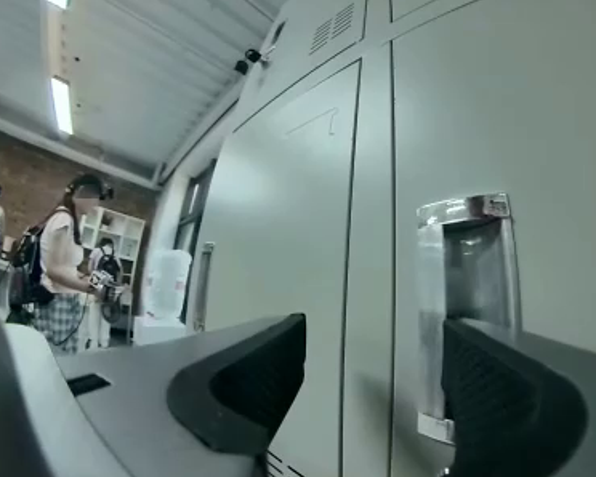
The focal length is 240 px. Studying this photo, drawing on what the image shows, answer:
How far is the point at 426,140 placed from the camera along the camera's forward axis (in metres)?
0.11

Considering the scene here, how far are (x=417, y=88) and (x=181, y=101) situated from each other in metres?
3.04

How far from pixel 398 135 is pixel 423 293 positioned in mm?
92

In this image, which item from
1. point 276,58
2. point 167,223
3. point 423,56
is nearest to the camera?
point 423,56

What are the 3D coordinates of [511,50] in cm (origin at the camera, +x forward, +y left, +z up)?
(7.1, -10.9, 10.0)

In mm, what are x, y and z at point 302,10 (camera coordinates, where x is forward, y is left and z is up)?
(340, 23, 415)

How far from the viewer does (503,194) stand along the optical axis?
0.07 metres

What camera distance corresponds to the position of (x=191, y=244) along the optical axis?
3.02 meters

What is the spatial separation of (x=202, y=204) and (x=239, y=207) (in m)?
3.07

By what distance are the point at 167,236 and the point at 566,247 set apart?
4.09 m

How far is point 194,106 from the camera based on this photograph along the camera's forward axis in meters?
2.51

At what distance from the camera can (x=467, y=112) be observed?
92mm

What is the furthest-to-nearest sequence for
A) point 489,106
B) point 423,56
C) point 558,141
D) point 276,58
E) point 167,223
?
point 167,223 > point 276,58 > point 423,56 > point 489,106 > point 558,141

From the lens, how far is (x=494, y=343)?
0.185ft

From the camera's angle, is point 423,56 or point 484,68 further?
point 423,56

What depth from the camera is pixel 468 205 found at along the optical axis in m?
0.08

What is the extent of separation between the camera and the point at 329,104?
188 millimetres

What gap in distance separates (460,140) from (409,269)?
0.07m

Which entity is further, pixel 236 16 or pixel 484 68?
pixel 236 16

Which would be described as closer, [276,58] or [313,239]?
[313,239]

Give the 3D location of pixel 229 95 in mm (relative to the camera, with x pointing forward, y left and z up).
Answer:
(2046, 690, 1269)

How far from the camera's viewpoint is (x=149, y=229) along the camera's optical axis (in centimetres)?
413.7

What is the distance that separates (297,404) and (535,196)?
18.2 centimetres
